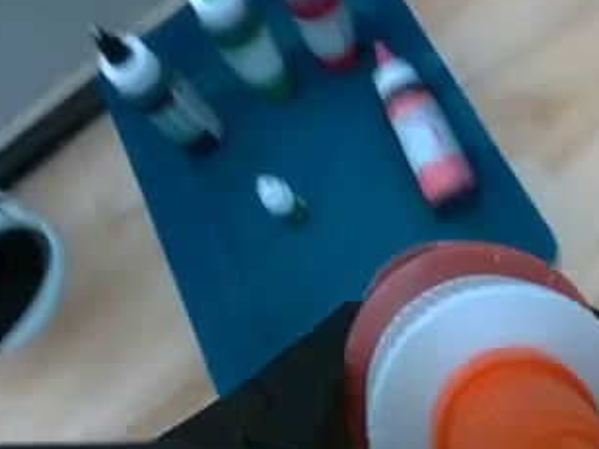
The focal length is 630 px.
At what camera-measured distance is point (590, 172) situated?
0.36 meters

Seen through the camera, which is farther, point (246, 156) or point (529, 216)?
point (246, 156)

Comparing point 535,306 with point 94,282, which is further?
point 94,282

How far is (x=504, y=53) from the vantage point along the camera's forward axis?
40.6cm

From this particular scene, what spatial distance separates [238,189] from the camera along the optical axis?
1.426ft

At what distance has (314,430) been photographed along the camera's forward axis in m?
0.07

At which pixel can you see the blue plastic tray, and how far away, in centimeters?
(349, 255), 39.8 centimeters

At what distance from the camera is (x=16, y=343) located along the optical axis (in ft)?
1.49

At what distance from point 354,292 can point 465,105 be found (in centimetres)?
13.1

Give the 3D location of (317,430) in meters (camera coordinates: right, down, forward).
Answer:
(0.002, 0.022, 0.067)

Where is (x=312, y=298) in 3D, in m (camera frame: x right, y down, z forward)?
(0.009, 0.046, 0.397)

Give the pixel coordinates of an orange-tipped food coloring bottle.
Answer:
(502, 401)

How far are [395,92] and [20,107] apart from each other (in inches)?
12.47

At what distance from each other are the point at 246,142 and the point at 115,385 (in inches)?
6.98

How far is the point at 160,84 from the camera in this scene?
15.02 inches

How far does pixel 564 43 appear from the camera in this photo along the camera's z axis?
0.40m

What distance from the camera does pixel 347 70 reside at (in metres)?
0.43

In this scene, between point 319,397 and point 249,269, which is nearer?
point 319,397

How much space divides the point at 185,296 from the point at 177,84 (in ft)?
0.43
